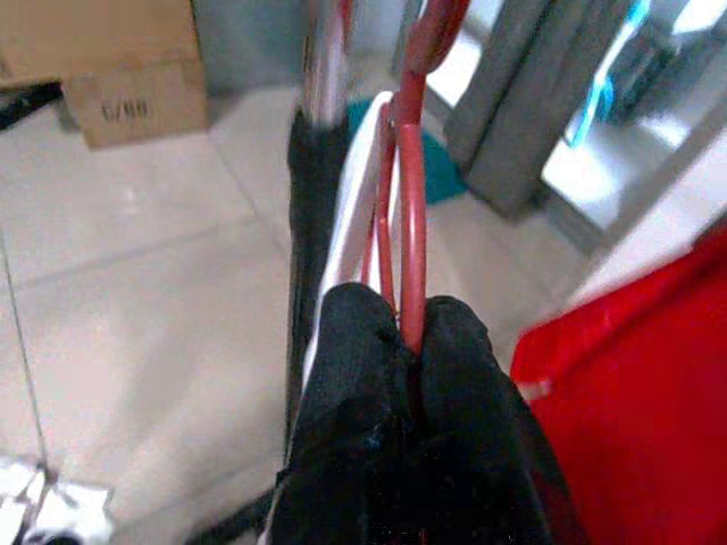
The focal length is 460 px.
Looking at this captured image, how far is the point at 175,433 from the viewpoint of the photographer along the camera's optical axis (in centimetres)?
84.9

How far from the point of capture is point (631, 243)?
63.9 centimetres

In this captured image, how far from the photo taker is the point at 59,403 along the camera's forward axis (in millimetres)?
852

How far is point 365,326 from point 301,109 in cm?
14.9

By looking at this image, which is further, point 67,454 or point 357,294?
point 67,454

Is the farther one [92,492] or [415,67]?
[92,492]

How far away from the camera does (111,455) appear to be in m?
0.81

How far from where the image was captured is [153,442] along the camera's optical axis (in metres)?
0.83

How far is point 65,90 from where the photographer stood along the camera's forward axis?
111.8cm

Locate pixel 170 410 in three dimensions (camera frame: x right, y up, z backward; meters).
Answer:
(-0.362, -0.278, -0.869)

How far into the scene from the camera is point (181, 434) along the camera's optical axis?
0.85 m

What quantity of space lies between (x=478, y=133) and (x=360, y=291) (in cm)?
115.0

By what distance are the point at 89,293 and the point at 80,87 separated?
529mm

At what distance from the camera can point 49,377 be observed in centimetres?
87.8

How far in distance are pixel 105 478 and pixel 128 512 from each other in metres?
0.07

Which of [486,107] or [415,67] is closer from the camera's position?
[415,67]

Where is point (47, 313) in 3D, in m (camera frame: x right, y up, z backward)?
(-0.656, -0.102, -0.951)

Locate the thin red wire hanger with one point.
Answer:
(408,204)
